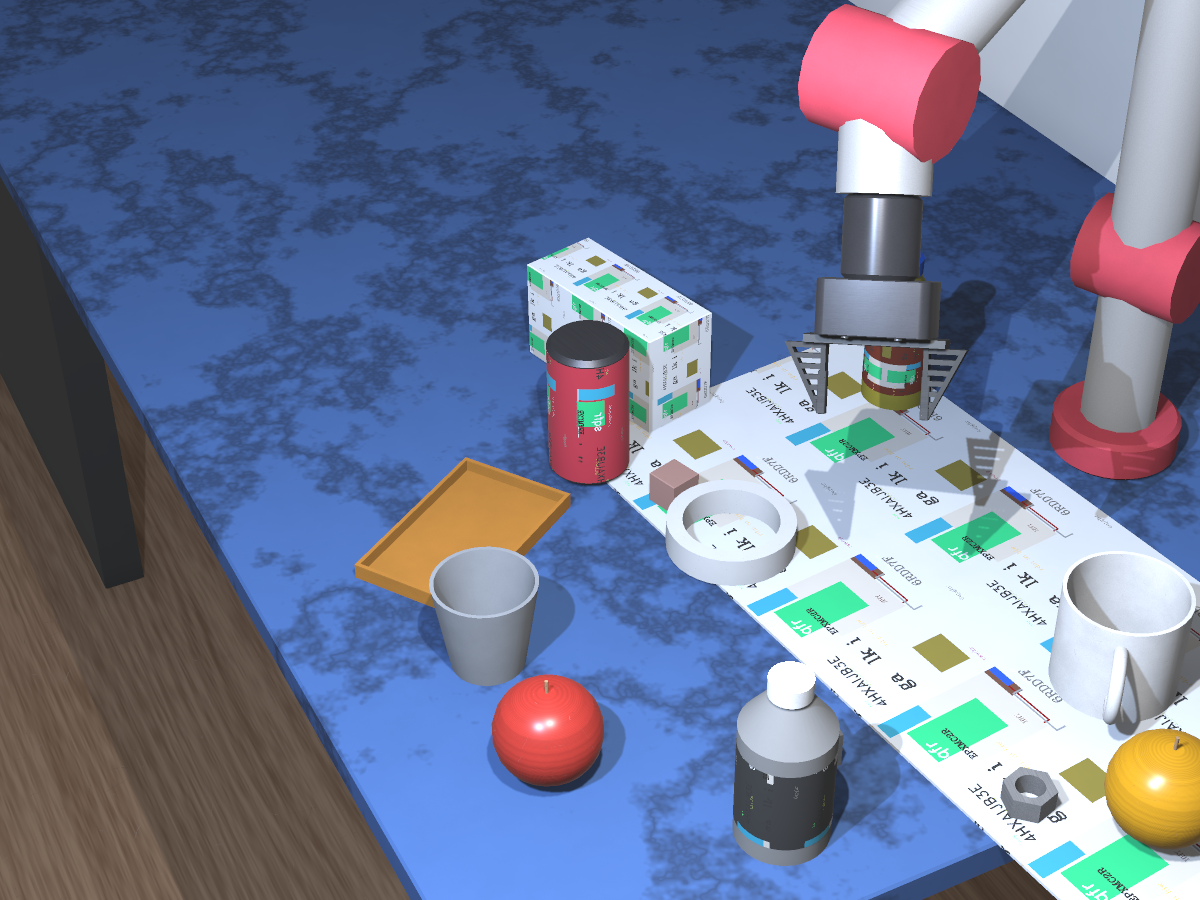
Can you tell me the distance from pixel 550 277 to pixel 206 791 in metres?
0.883

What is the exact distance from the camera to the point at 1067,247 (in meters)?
1.962

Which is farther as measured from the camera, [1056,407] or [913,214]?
[1056,407]

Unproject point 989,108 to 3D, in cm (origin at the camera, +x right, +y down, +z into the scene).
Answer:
(41.5, -36.4, 219.1)

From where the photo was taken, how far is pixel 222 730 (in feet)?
7.885

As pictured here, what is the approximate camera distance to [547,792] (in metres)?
1.399

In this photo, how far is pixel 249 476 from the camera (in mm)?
1685

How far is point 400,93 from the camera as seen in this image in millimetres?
2229

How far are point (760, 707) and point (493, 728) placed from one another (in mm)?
195

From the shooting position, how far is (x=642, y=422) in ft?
5.658

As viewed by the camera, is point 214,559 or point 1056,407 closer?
point 1056,407

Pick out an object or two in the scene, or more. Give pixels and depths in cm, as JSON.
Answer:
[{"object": "mug", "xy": [1115, 659], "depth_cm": 139.4}, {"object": "cup", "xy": [485, 592], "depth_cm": 150.6}]

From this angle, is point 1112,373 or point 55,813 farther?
point 55,813

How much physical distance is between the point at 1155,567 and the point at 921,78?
1.401ft

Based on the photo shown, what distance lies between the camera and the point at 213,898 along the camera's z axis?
2.200m

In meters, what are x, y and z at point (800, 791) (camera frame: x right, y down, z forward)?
(0.127, 0.217, 1.304)

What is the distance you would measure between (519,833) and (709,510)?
0.363 meters

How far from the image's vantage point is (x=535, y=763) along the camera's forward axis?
1.364 meters
